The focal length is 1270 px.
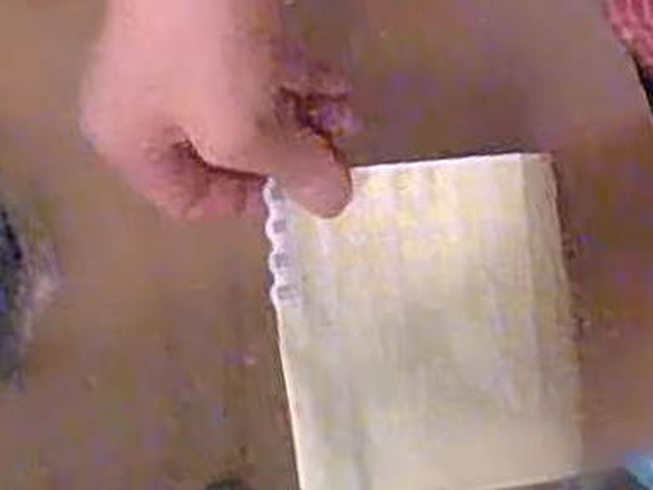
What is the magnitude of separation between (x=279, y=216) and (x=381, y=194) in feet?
0.12

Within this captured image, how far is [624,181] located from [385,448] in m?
0.15

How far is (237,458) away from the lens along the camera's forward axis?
720 millimetres

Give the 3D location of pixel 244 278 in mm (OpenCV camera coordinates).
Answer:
(-47, 19, 737)

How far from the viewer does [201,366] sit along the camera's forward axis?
732mm

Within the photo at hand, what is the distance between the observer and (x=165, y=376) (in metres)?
0.73

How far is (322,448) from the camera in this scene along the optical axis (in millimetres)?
457

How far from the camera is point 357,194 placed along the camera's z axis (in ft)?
1.52

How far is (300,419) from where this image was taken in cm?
45.8

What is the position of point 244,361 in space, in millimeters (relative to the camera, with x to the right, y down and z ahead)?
(-47, 67, 730)

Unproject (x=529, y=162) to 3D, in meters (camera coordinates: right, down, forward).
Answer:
(0.076, -0.031, 0.475)

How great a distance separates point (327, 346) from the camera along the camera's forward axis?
46.1cm

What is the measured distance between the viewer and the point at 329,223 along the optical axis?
461 mm

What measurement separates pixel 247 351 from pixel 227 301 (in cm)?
3.1

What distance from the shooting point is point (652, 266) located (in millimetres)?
518
